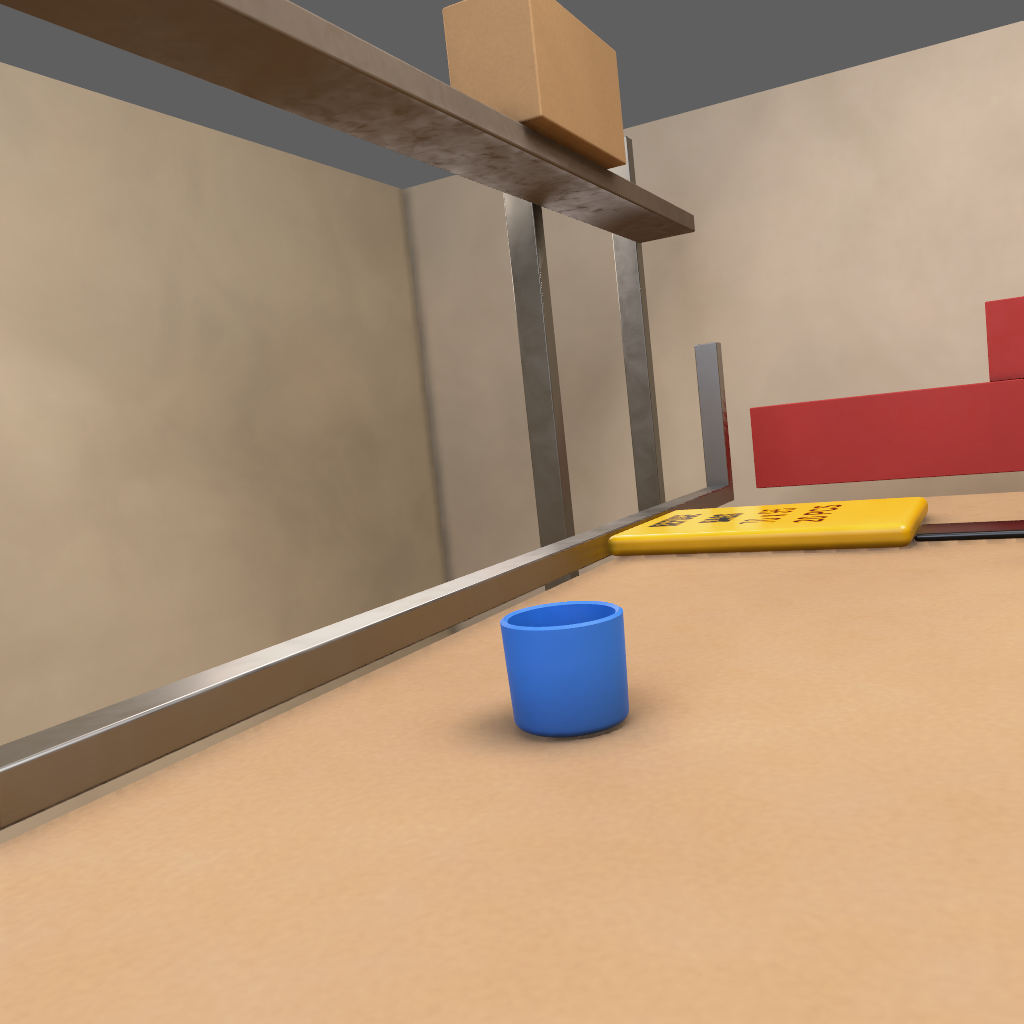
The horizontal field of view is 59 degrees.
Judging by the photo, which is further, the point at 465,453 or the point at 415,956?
the point at 465,453

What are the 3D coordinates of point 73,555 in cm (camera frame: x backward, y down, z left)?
(-184.8, 8.8, 89.0)

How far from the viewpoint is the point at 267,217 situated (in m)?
2.395

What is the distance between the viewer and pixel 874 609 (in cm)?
69.3

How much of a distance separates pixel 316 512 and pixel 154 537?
21.46 inches

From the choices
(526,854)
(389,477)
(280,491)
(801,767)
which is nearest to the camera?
(526,854)

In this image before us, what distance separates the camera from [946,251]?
7.361ft

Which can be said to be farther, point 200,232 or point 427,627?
point 200,232

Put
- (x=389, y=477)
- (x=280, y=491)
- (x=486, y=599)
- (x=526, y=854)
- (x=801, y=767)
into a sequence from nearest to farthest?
(x=526, y=854) → (x=801, y=767) → (x=486, y=599) → (x=280, y=491) → (x=389, y=477)

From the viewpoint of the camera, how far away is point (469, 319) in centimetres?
289.7

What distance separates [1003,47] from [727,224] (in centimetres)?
73.0

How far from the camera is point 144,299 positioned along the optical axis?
2036mm

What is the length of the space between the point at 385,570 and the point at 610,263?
3.703 ft

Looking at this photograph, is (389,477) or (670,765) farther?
(389,477)

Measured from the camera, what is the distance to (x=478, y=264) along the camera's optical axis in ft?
9.372

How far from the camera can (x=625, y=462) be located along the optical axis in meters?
2.710

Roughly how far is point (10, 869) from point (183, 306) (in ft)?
6.342

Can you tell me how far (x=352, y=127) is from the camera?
46.91 inches

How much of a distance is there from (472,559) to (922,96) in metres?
1.807

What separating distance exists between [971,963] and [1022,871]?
0.199ft

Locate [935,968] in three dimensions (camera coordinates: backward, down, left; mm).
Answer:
(-258, 129, -120)

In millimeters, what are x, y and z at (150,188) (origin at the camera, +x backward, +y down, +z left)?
(-2066, -734, 820)

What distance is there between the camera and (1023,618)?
0.621 meters
